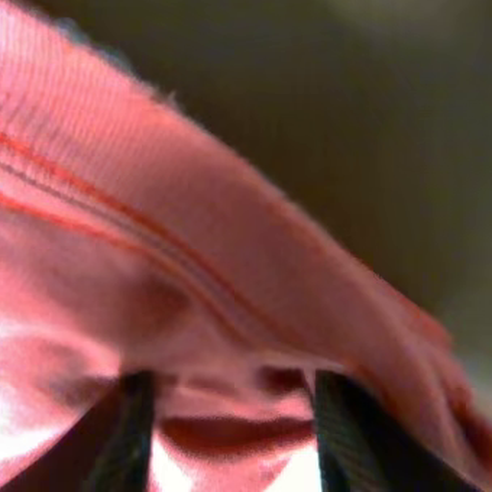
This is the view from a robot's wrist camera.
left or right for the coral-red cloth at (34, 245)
left
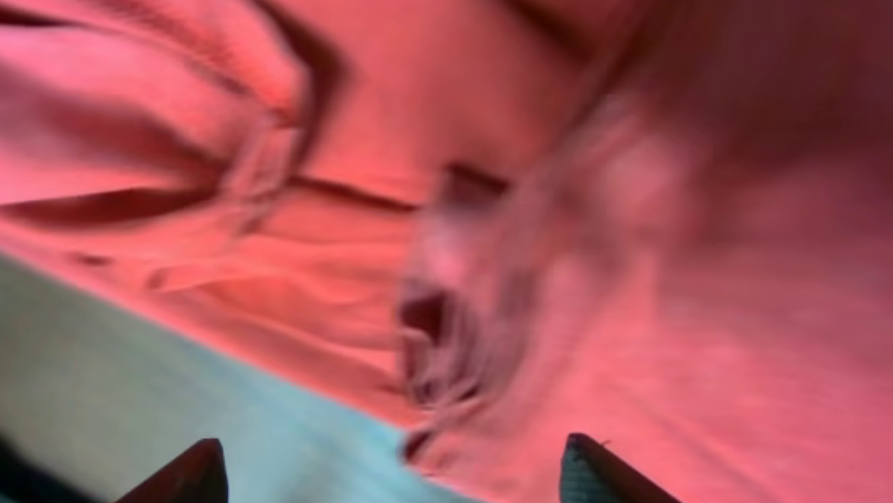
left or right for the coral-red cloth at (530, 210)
right
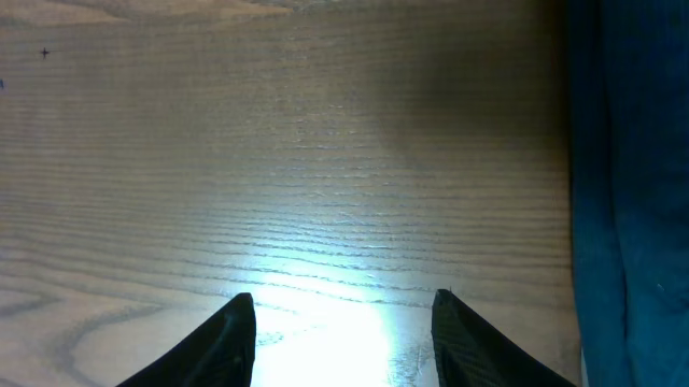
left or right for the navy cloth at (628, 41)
right
